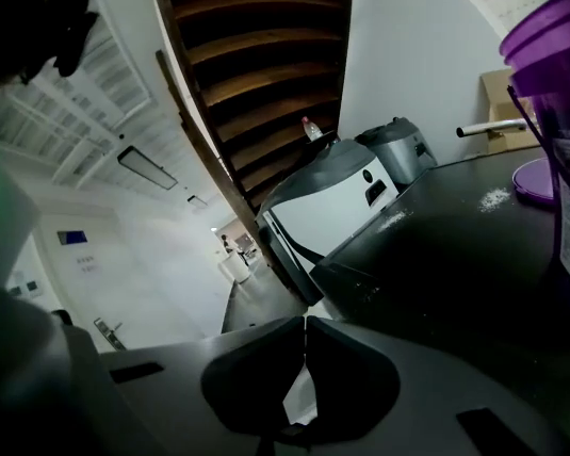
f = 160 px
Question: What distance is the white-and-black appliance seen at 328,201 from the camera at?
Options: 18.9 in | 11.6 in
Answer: 18.9 in

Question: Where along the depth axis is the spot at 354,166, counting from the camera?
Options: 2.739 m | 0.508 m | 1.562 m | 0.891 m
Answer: 0.508 m

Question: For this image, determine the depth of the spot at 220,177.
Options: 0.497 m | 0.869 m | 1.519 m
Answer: 1.519 m

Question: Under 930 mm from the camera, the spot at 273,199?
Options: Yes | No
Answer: Yes

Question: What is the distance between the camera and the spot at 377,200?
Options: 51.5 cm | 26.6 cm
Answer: 51.5 cm

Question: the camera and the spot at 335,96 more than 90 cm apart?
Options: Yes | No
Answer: Yes

